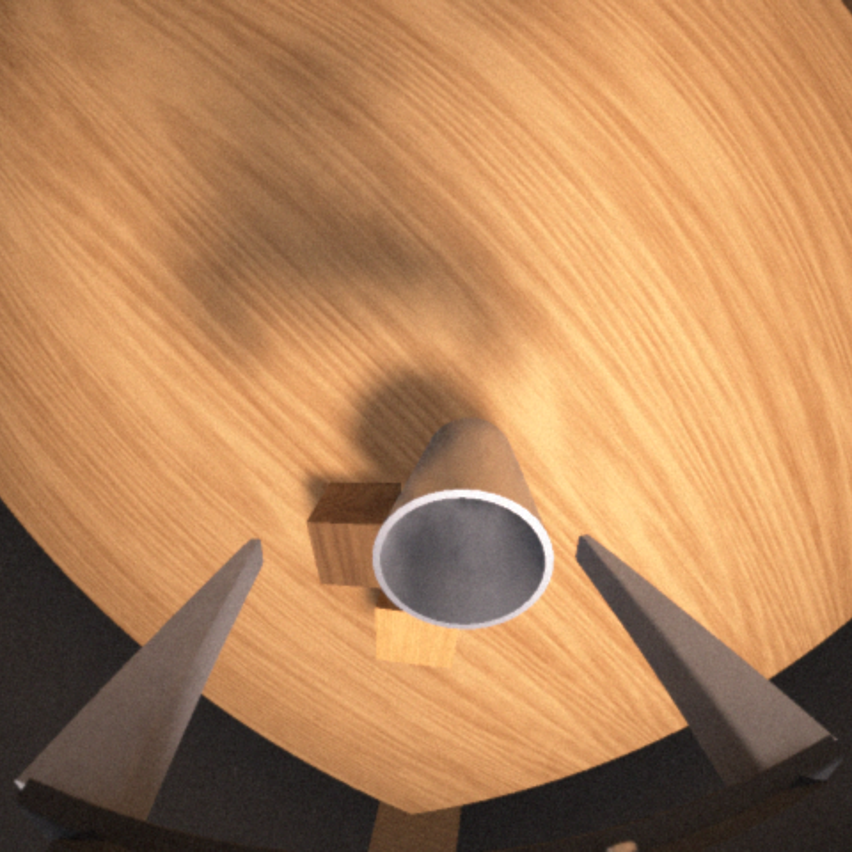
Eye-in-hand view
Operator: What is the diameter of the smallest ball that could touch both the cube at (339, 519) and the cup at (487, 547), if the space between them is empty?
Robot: 1.4 cm
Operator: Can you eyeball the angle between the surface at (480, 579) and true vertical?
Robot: 7°
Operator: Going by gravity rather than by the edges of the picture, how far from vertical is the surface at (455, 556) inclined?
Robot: 7°
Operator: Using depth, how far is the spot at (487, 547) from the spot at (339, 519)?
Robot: 7.8 cm
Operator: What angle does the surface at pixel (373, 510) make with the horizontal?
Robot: 90°
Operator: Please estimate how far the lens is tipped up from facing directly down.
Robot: 23°
